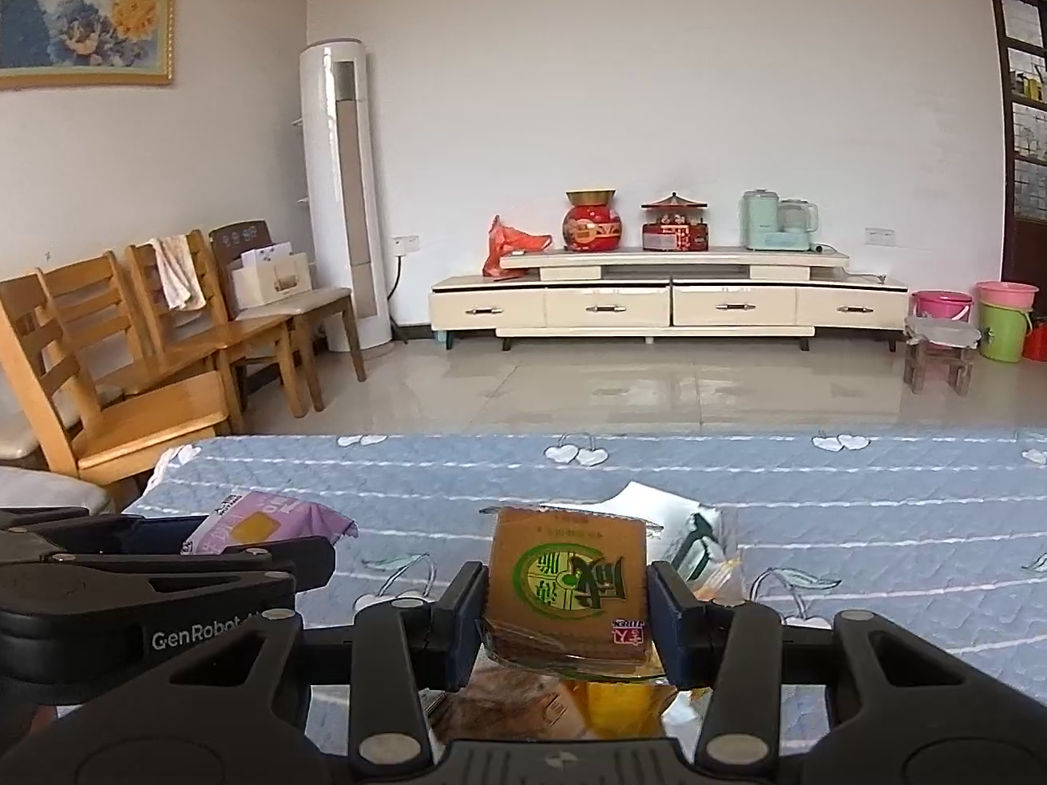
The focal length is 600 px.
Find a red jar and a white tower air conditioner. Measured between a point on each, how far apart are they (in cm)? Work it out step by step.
Red jar: at (592, 220), depth ≈ 246.6 cm
White tower air conditioner: at (345, 192), depth ≈ 239.2 cm
Gap in the image plane ≈ 112.5 cm
Depth gap = 246.6 - 239.2 = 7.4 cm
Distance = √(gap in the image plane² + depth gap²) = √(112.5² + 7.4²) = 112.7 cm
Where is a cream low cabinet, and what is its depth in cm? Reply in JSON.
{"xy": [672, 303], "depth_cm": 246.4}
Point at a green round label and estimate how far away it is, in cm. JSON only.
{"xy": [569, 591], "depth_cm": 11.8}
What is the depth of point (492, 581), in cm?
11.9
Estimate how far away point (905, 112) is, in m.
2.11
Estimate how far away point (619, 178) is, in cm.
247.3
